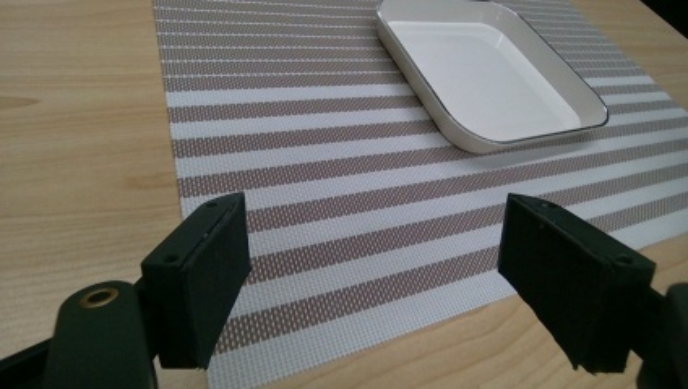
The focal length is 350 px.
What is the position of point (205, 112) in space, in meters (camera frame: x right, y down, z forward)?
(-0.072, -0.043, 0.185)

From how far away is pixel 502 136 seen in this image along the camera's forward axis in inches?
9.57

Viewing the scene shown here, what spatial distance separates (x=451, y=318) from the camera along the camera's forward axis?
0.158 m

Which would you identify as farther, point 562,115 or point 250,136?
point 562,115

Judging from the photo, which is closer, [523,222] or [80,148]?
[523,222]

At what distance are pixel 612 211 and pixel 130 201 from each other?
283 millimetres

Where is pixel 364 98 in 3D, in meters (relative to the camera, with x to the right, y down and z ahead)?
(0.014, -0.062, 0.226)

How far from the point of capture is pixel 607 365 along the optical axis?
69 millimetres

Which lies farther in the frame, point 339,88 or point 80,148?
point 339,88

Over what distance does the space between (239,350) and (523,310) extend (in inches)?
5.24

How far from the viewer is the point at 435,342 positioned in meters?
0.150

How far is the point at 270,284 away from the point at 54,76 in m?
0.151

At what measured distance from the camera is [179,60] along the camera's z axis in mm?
201

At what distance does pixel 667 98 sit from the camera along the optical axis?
0.351m

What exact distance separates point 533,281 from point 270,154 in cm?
13.4

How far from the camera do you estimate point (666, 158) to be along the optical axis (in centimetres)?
29.1

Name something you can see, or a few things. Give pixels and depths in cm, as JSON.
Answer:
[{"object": "mat", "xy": [341, 235], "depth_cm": 16.7}, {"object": "tray", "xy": [487, 76], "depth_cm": 27.9}]

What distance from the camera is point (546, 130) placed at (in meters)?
0.261
